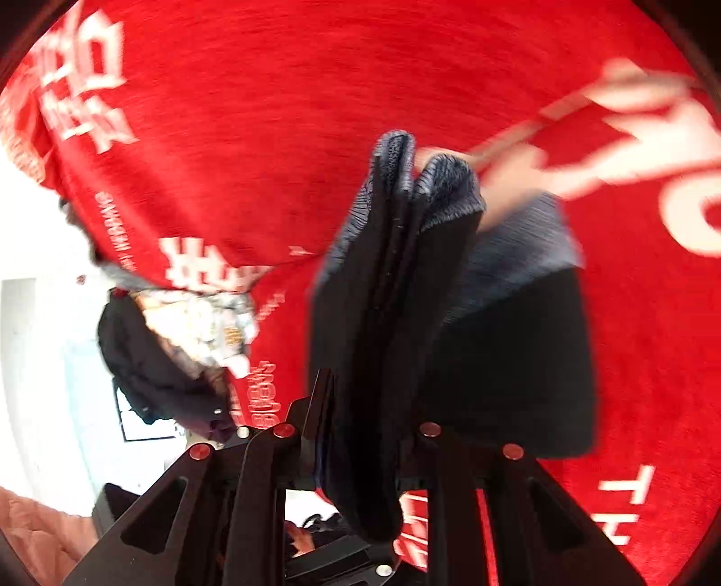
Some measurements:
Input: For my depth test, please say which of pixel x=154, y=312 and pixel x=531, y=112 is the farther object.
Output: pixel x=154, y=312
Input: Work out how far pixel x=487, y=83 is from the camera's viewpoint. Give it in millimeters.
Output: 136 millimeters
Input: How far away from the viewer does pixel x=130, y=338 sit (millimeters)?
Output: 700 millimeters
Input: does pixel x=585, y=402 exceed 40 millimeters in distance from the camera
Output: yes
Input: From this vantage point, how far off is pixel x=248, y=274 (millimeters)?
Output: 600 millimeters
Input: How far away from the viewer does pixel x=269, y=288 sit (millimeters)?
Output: 612 millimeters
